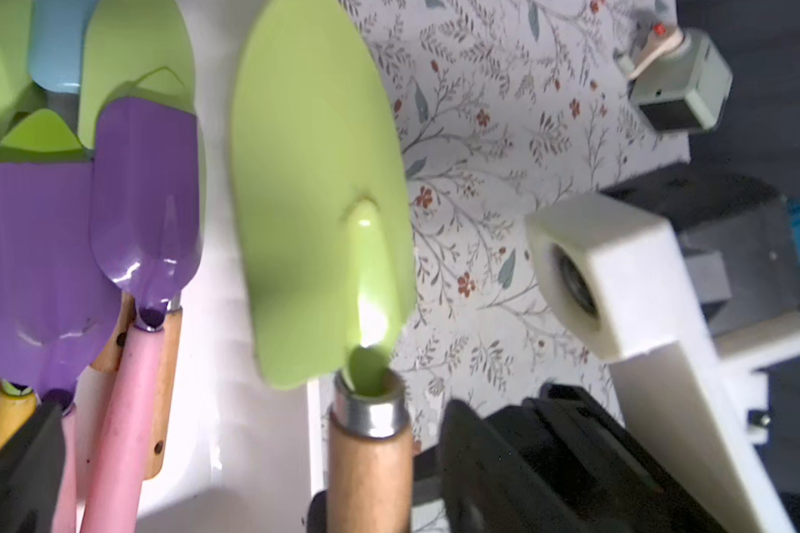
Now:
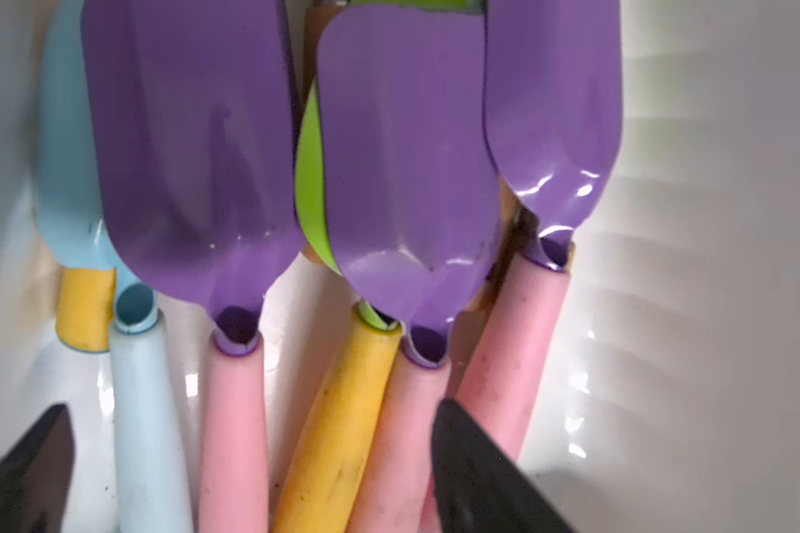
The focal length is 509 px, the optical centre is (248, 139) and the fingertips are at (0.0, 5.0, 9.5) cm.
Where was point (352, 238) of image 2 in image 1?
out of view
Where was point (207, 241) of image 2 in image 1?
out of view
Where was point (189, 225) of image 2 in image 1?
out of view
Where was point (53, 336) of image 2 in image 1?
out of view
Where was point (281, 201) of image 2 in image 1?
out of view
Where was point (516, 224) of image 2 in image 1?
[131, 305]
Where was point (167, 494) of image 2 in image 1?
out of view
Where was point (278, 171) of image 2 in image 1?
out of view
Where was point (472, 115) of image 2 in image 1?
[80, 231]
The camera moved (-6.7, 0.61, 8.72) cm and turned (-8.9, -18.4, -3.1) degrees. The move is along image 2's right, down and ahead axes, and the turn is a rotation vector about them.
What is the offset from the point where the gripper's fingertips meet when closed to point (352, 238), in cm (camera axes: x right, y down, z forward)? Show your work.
In image 1: out of view, so can't triangulate
Estimated depth ~ 14.4 cm
Right of the camera ~ 2.9 cm
Down from the camera ~ 2.6 cm
From the fingertips = (right, down, depth) - fingertips = (2.9, 2.6, 14.4) - (0.0, 5.0, 9.5) = (2.9, -2.4, 4.9) cm
Between the fingers? no
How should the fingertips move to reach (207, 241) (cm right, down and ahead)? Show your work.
In image 1: out of view, so can't triangulate
Estimated depth ~ 13.7 cm
Right of the camera = (x - centre x) * depth / focal length = (207 - 248) * 13.7 / 509 = -1.1 cm
Down from the camera = (y - centre y) * depth / focal length = (241 - 139) * 13.7 / 509 = 2.7 cm
From the fingertips = (right, down, depth) - fingertips = (-1.1, 2.7, 13.7) - (0.0, 5.0, 9.5) = (-1.1, -2.3, 4.2) cm
Between the fingers? no
